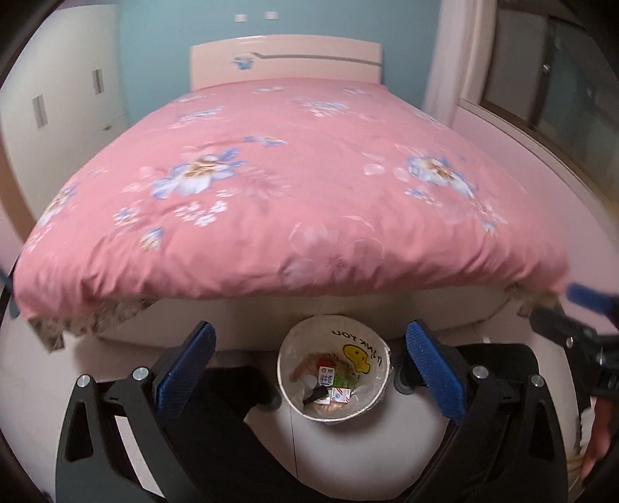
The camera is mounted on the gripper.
What depth would a depth sensor at the camera report for the point at (321, 318)? Measure in inches.
21.0

what is distance of the point at (472, 369) to the camera
Measure in inches.
2.6

For this image, is the point at (154, 145) less than 40 in away from the camera?
yes

Roughly how far is the point at (204, 151) from the point at (154, 145) in the actual scene? Measure in inches.
11.7

From where the camera stands, is the point at (380, 120) or the point at (182, 193) closer?
point at (182, 193)

Depth reading at the point at (204, 151)? Measure in inches.
21.5

Looking at this photo, what's the depth of the point at (109, 281)? Measure in inches.
11.0

